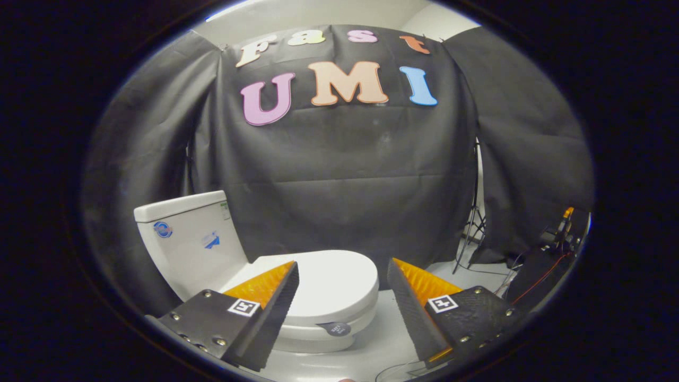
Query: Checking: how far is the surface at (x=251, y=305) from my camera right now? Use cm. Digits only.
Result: 6.2
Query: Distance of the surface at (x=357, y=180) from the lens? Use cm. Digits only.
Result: 73.9
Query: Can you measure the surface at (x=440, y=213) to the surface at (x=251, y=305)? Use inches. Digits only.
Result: 34.8
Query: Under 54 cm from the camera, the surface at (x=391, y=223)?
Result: no
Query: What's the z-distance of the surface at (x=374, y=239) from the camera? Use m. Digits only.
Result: 0.779
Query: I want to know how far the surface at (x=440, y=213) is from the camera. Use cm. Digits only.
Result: 77.2
